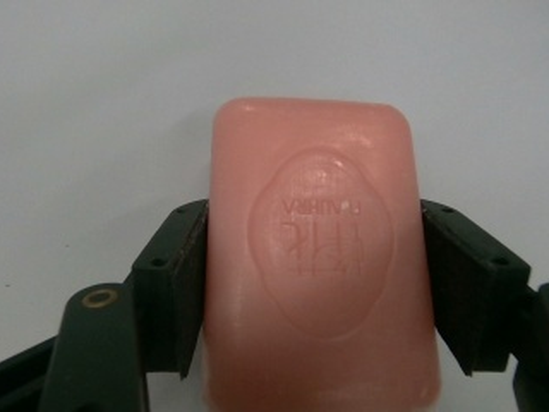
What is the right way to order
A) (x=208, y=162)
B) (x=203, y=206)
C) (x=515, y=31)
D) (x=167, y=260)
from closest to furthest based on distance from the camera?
1. (x=167, y=260)
2. (x=203, y=206)
3. (x=208, y=162)
4. (x=515, y=31)

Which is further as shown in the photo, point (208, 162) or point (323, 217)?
point (208, 162)

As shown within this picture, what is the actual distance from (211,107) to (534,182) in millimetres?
111

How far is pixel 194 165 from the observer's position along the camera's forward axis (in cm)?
11.8

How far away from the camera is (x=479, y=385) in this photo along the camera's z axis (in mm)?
103

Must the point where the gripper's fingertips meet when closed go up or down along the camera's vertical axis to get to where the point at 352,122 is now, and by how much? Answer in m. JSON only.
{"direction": "up", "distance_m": 0.027}

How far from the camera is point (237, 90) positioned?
127 millimetres

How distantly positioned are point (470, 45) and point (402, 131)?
0.253 ft

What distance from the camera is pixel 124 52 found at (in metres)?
0.128

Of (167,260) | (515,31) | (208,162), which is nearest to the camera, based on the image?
(167,260)

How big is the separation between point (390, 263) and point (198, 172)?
6.5 cm

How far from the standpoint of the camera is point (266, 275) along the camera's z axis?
7.9 centimetres

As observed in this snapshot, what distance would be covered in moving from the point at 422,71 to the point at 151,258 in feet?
0.381

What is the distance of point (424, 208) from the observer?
9.2 centimetres

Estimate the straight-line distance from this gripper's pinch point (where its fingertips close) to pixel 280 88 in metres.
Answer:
0.051

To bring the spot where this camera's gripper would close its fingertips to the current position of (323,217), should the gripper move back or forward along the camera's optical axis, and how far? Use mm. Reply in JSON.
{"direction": "back", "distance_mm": 32}

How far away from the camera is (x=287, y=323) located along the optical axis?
77 millimetres

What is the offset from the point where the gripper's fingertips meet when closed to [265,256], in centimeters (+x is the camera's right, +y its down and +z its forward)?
(-1.1, 0.3, -3.4)

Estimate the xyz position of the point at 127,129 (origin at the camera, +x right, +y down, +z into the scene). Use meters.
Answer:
(-0.048, -0.025, 0.120)

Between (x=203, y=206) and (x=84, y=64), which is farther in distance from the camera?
(x=84, y=64)

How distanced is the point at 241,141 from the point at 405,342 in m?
0.057

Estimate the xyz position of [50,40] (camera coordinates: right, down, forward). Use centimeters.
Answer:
(-7.8, -5.8, 12.8)

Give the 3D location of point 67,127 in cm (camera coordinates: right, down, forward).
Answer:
(-6.7, -2.5, 11.9)

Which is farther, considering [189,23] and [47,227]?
[189,23]

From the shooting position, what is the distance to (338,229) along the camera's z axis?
82 mm

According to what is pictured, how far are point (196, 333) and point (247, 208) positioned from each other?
2.9cm

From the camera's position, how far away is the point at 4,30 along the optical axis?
128 millimetres
